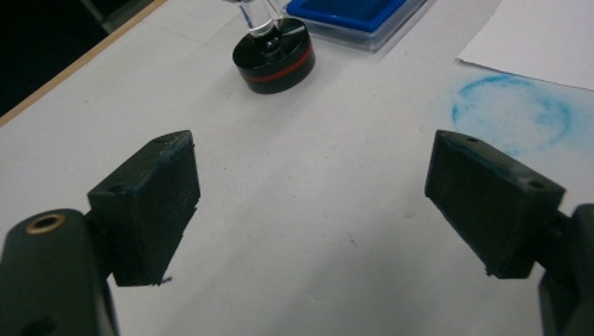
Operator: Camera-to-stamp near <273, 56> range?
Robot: 7.4 in
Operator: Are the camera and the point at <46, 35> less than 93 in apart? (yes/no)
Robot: yes
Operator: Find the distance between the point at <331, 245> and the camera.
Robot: 5.2 in
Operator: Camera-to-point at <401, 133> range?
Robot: 6.0 in
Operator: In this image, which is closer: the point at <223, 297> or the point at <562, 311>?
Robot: the point at <562, 311>
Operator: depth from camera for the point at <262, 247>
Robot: 5.6 in
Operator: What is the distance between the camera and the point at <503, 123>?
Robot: 5.4 in
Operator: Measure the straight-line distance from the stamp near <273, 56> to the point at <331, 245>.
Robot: 4.7 in
